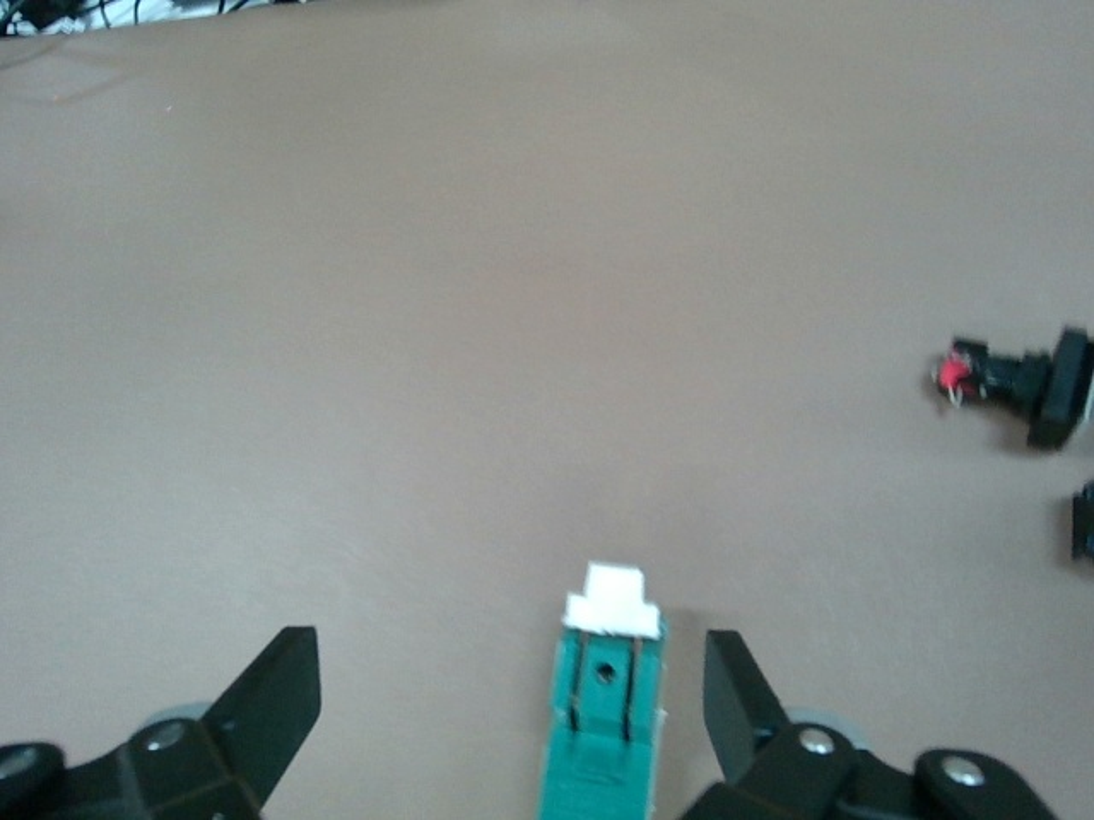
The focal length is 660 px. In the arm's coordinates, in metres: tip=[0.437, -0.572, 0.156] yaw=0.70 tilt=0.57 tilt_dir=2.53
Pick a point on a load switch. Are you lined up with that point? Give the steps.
Load switch: at (602, 721)
Going straight down, the gripper lands at: (577, 696)
Offset right in the image ≈ 0.009 m
Offset up in the image ≈ -0.009 m
Image right, in the arm's axes = (cos(yaw), sin(yaw)) = (cos(0.70), sin(0.70)) = (0.765, 0.644)
Image up, in the arm's axes = (-sin(yaw), cos(yaw)) = (-0.644, 0.765)
Move = offset right * image right + offset up * image up = 0.009 * (0.765, 0.644) + (-0.009) * (-0.644, 0.765) = (0.013, -0.001) m
New position = tip + move = (0.437, -0.572) + (0.013, -0.001) = (0.450, -0.573) m
Length of the move = sqrt(0.013^2 + (-0.001)^2) = 0.013 m
Lined up (within 0.02 m)? 0.013 < 0.02, so yes
